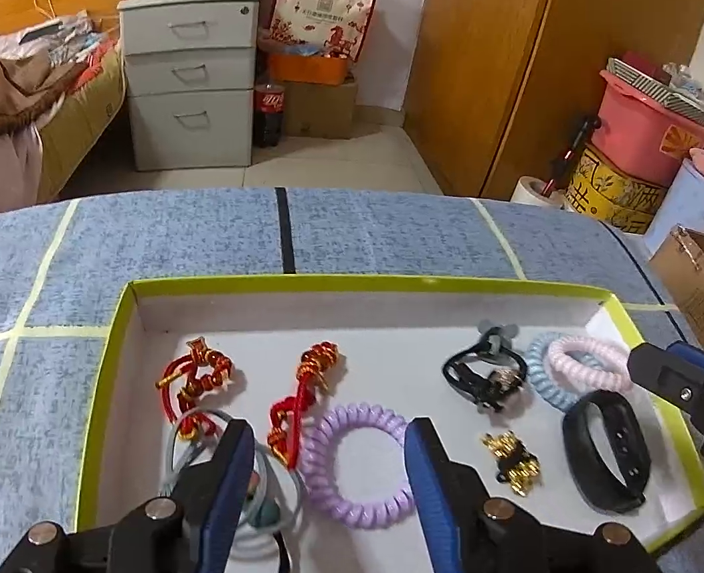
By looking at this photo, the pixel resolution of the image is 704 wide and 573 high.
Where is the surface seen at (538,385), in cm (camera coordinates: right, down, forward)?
(9.8, 5.0, 19.6)

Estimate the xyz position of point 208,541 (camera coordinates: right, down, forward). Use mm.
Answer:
(-27, 48, 64)

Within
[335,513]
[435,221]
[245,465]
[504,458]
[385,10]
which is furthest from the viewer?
[385,10]

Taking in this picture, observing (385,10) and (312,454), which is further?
(385,10)

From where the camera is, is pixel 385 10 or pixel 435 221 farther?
pixel 385 10

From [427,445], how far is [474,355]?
11.4 centimetres

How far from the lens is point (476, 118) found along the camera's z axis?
1.033m

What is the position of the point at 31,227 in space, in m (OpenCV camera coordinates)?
(-0.223, -0.047, 0.223)

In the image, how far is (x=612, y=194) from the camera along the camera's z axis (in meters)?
0.846

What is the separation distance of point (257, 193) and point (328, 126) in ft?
4.229

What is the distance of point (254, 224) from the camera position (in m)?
0.252

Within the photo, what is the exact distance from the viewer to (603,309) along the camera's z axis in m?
0.229

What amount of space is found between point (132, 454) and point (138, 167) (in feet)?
4.136

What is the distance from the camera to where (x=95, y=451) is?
0.114 metres

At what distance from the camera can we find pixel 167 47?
2.983 feet

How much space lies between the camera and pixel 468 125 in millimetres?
1080

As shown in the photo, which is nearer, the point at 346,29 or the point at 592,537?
the point at 592,537

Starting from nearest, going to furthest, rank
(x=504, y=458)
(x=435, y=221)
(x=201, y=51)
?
(x=504, y=458), (x=435, y=221), (x=201, y=51)

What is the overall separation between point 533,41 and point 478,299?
0.863m

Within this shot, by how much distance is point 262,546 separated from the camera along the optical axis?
0.412 ft

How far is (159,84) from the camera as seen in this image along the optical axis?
3.238ft

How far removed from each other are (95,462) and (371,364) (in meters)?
0.128

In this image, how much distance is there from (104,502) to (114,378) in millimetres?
50
